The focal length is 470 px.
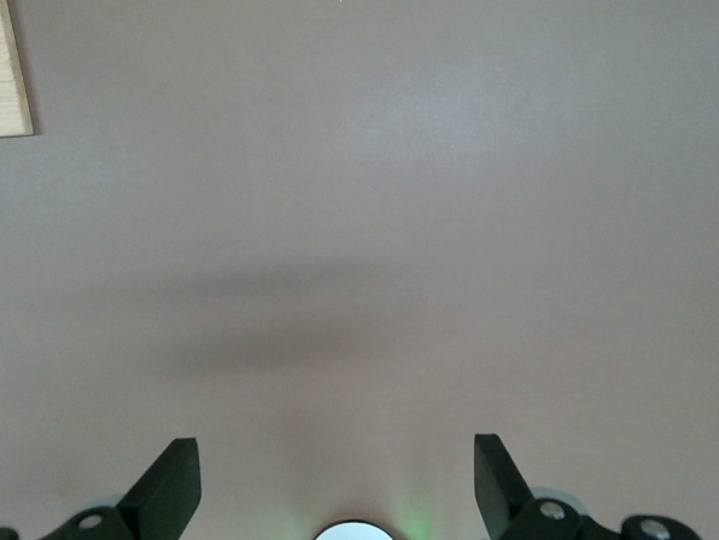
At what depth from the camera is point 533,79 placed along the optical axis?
58.7cm

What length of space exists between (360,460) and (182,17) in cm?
65.4

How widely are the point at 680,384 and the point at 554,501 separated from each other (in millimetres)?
698

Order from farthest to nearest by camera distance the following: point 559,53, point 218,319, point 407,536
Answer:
1. point 407,536
2. point 218,319
3. point 559,53

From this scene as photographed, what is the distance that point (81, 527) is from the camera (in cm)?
10.2

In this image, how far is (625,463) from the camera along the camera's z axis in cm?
68.0

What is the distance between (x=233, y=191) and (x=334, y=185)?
137mm

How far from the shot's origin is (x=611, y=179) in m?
0.606

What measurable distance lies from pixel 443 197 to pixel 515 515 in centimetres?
53.7

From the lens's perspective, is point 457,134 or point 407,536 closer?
point 457,134

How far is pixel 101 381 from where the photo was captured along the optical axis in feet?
2.269

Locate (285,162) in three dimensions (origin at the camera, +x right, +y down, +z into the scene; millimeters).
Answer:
(-98, -142, 620)

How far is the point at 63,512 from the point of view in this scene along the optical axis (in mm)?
738

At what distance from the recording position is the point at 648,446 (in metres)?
0.674

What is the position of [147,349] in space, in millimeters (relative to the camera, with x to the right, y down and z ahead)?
(-307, 116, 679)

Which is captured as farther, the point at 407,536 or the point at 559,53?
the point at 407,536

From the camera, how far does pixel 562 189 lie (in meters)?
0.611

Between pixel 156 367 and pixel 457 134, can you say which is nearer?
pixel 457 134

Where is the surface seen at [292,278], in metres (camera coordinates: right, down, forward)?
(-0.093, 0.012, 0.650)

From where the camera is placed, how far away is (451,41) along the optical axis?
58.3 cm

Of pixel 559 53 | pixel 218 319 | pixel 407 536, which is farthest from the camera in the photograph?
pixel 407 536

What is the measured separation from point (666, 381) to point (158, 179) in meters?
0.764

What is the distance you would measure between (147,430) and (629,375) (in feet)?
2.337
